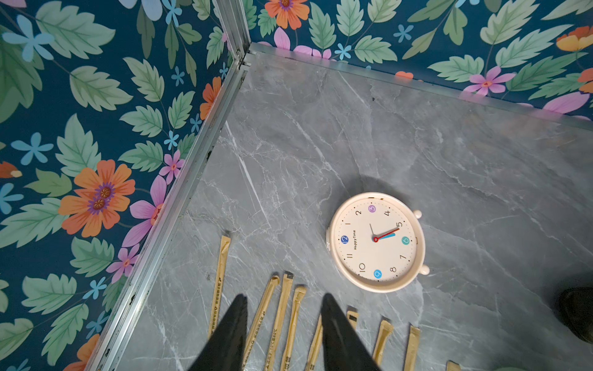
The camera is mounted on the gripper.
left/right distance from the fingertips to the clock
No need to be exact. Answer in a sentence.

The lateral shift required before the jaws line up with the clock is 124 mm right.

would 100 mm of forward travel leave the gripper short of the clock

Yes

